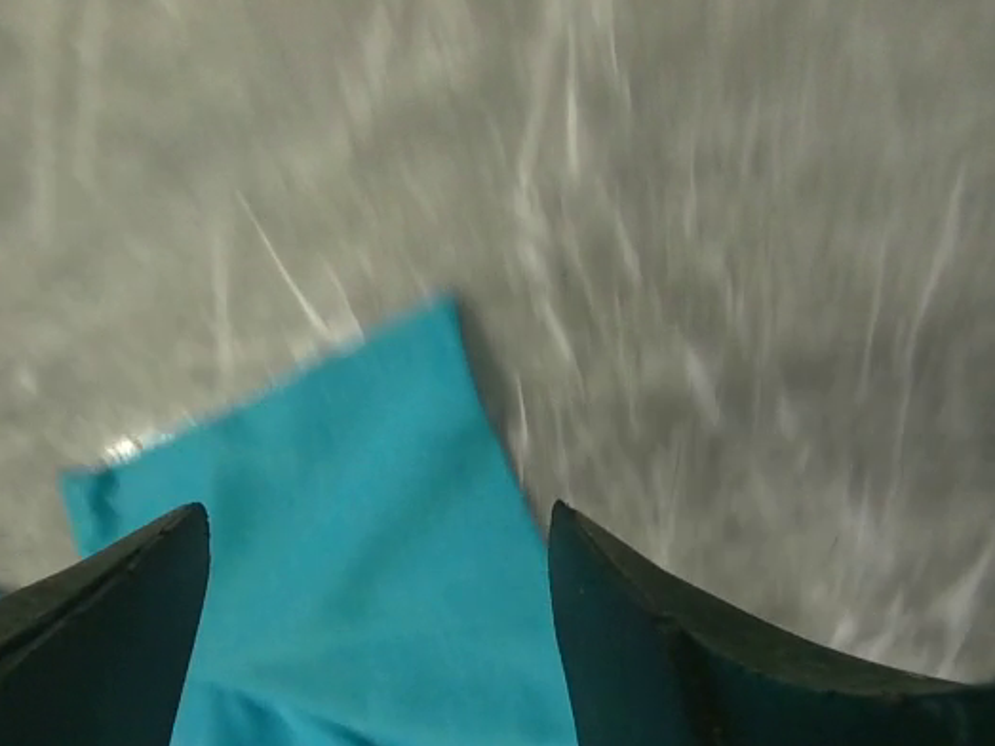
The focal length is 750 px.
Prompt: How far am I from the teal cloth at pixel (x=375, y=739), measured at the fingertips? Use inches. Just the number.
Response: 4.4

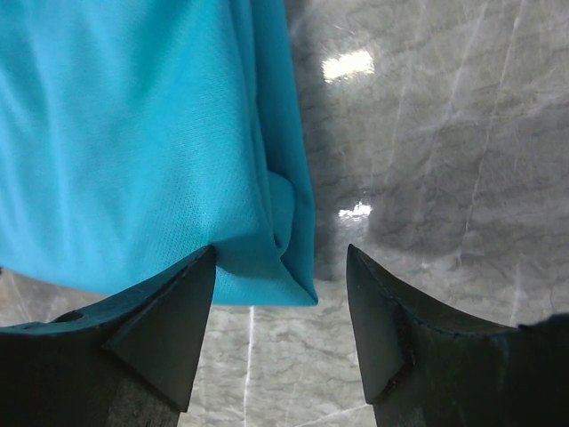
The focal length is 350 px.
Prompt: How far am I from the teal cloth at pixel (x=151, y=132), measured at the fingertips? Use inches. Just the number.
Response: 2.8

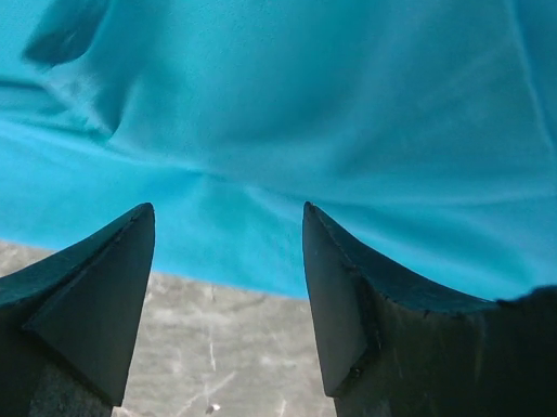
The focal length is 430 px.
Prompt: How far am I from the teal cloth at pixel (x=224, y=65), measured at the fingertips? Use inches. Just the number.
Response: 2.1

